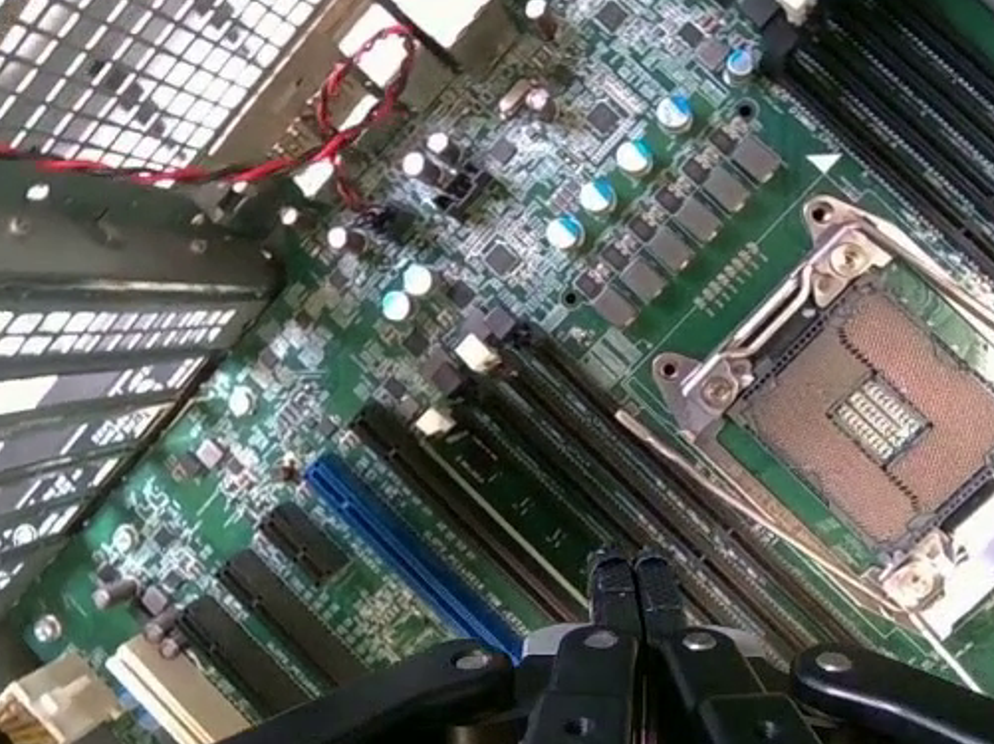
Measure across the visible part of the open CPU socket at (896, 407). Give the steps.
Actual size ~ 6.7 cm
Edge pixels: (819, 501), (990, 297)
Size in the image = sqrt((990 - 819)**2 + (501 - 297)**2) = 266 px
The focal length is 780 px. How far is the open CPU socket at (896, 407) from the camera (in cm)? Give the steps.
Depth = focal length * actual size / size in the image = 780 * 6.7 / 266 = 19.6 cm
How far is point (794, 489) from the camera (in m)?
0.205
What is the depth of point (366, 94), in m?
0.201
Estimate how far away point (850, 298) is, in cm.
19.8
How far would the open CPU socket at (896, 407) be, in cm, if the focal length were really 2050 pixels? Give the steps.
Depth = focal length * actual size / size in the image = 2050 * 6.7 / 266 = 51.6 cm
